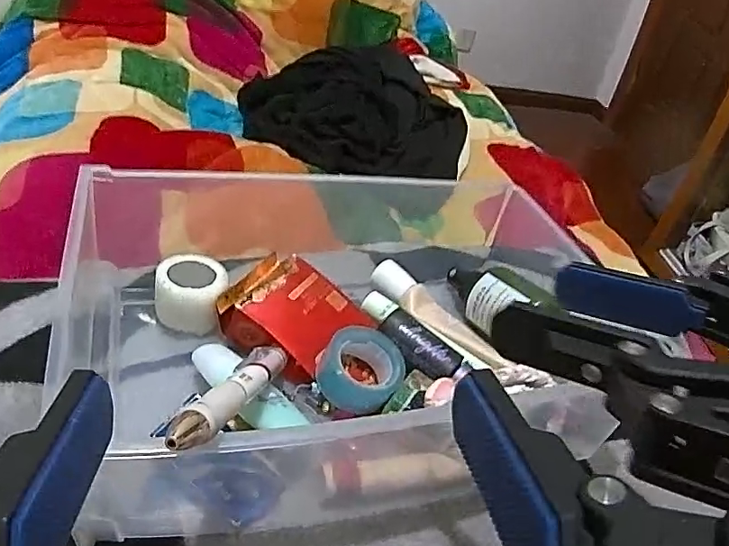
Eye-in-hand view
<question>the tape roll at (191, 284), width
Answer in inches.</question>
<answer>about 1.3 in</answer>
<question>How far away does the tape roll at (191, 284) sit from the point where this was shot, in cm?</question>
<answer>about 28.0 cm</answer>
